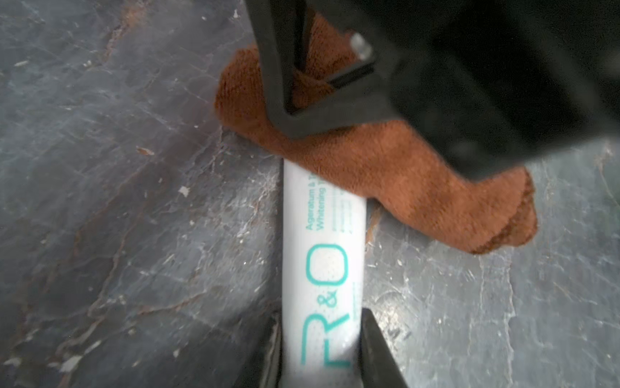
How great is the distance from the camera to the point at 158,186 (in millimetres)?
106

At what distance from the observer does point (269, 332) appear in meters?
0.082

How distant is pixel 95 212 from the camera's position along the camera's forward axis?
0.098 meters

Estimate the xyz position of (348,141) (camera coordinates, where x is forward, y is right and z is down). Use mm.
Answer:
(96, 16, -20)

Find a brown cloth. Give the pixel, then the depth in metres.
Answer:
[401,176], 0.100 metres

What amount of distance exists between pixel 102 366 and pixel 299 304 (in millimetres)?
68

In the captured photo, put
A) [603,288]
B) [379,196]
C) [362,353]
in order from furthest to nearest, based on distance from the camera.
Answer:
[603,288]
[379,196]
[362,353]

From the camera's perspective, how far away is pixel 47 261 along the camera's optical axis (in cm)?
9.0

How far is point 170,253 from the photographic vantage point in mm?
98

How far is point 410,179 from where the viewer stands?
0.101 m

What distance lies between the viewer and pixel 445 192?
0.326 feet

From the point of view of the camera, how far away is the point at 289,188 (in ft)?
0.344

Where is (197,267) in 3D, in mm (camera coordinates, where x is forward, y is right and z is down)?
(99, -45, 27)

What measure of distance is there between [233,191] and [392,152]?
0.072 m

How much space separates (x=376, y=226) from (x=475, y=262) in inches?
2.30

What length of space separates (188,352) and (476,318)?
129mm

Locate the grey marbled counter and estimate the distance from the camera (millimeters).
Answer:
(119,207), 100 millimeters

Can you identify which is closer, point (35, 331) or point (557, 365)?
point (35, 331)

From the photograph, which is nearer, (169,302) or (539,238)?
(169,302)
